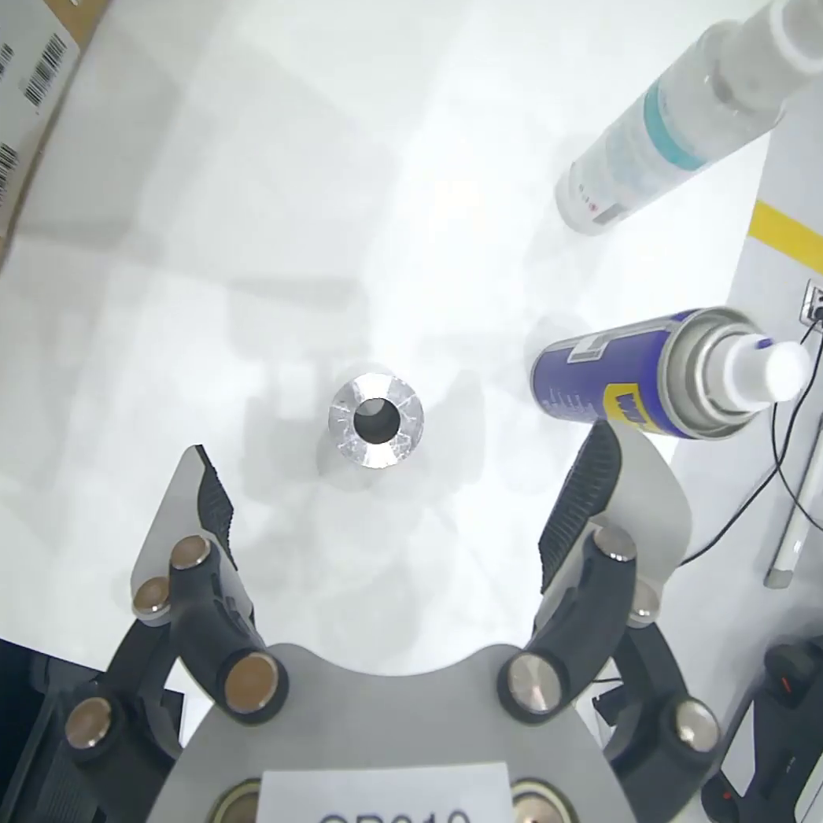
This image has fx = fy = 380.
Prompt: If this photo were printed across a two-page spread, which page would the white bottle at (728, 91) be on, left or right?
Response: right

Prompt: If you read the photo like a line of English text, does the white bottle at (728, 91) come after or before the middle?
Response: after

